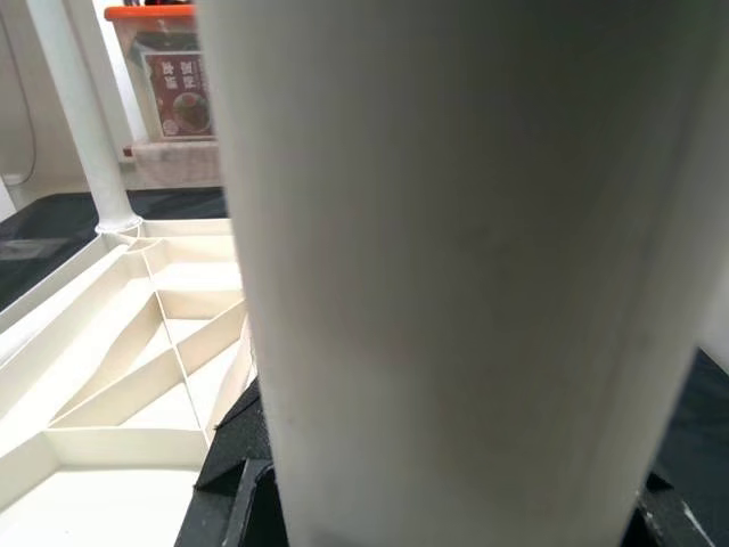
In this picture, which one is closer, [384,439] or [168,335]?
[384,439]

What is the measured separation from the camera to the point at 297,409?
6.0cm

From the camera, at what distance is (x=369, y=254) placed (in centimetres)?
4.8

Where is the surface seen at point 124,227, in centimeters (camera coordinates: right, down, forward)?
(-27.2, -5.3, 51.2)

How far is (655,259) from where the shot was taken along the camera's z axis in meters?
0.047

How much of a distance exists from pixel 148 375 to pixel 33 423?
8.2 centimetres

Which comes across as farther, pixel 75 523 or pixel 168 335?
pixel 168 335

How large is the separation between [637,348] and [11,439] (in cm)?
36.8

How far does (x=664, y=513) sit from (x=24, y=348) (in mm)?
406

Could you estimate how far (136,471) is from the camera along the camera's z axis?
270 millimetres

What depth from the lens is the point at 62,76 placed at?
43.2cm

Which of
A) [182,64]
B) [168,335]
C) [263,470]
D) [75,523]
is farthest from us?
[182,64]

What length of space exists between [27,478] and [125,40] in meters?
0.936

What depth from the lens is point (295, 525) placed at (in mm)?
67

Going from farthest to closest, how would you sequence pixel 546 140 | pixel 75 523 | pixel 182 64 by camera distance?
1. pixel 182 64
2. pixel 75 523
3. pixel 546 140

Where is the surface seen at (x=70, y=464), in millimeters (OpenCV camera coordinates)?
(-181, 116, 277)

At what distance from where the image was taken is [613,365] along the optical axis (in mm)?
51

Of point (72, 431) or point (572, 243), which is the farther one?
point (72, 431)

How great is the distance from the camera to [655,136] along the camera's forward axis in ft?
0.136

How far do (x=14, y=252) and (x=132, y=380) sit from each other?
1.251 feet

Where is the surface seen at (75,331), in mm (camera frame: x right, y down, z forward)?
(-248, 49, 388)

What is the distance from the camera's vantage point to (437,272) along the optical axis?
0.154 feet

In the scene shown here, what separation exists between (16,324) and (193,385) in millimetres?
172
